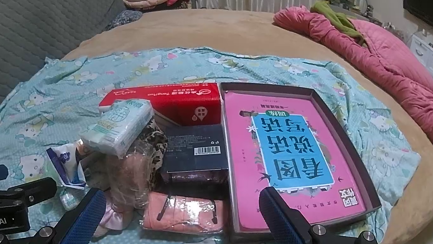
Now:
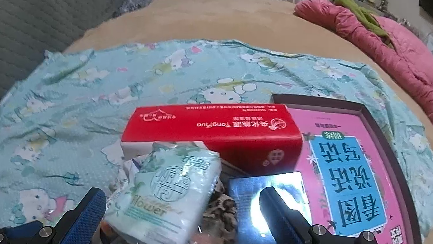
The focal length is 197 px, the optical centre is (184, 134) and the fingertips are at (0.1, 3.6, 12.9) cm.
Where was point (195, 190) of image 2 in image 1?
[131, 116]
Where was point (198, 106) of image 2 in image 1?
[152, 86]
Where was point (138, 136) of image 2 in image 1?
[109, 102]
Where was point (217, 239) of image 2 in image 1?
[148, 156]
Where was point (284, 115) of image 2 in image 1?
[211, 87]
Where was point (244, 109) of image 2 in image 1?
[183, 85]
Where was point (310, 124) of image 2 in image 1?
[255, 105]
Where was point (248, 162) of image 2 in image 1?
[181, 117]
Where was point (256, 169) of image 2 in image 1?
[187, 123]
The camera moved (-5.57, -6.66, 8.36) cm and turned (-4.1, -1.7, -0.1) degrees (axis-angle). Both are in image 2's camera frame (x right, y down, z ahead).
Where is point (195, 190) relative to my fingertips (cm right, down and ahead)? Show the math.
In image 1: (131, 116)
Lens distortion: small
Corrected for the turn = (131, 116) rotated by (4.1, 1.7, 0.1) degrees = (137, 102)
Disparity in y = 102 - 190 = -88 px
Pixels from centre = 102 - 134 = -32 px
Depth = (focal length × move down - pixels from centre × move ahead) / disparity = (197 × (-6.66) - (-32) × 8.36) / (-88) = (-1312.02 - (-267.52)) / (-88) = -1044.5 / (-88) = 11.9 cm
Right of the camera ≈ 0.7 cm
Down from the camera ≈ 3.5 cm
From the fingertips = (right, down, depth) - fingertips = (0.7, 3.5, 11.9) - (0.1, 3.6, 12.9) = (0.6, -0.1, -1.0) cm
Would the fingertips close on that exact spot? yes
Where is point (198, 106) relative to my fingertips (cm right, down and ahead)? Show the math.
In image 1: (152, 86)
Lens distortion: small
Corrected for the turn = (152, 86) rotated by (4.1, 1.7, 0.1) degrees = (157, 71)
Disparity in x = 157 - 198 = -41 px
Pixels from centre = 157 - 184 = -27 px
Depth = (focal length × move right - pixels from centre × move ahead) / disparity = (197 × (-5.57) - (-27) × 8.36) / (-41) = (-1097.29 - (-225.72)) / (-41) = -871.57 / (-41) = 21.3 cm
Right of the camera = (x - centre x) × depth / focal length = (198 - 184) × 21.3 / 197 = 1.5 cm
Down from the camera = (y - centre y) × depth / focal length = (106 - 134) × 21.3 / 197 = -3.0 cm
From the fingertips = (right, down, depth) - fingertips = (1.5, -3.0, 21.3) - (0.1, 3.6, 12.9) = (1.4, -6.6, 8.4) cm
Would the fingertips close on that exact spot? no
